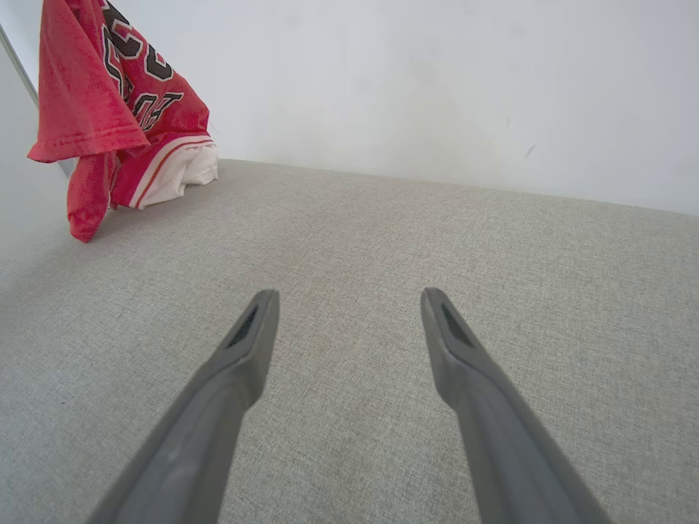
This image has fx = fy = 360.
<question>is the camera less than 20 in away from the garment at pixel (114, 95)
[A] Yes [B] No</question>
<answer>[A]</answer>
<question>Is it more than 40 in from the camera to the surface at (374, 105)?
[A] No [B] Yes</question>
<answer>[A]</answer>
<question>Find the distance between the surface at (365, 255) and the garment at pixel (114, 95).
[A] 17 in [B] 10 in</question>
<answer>[B]</answer>
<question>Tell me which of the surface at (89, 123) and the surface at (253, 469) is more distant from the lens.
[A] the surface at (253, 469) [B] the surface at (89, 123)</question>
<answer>[B]</answer>
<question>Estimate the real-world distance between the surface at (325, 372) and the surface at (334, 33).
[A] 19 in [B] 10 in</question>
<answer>[A]</answer>
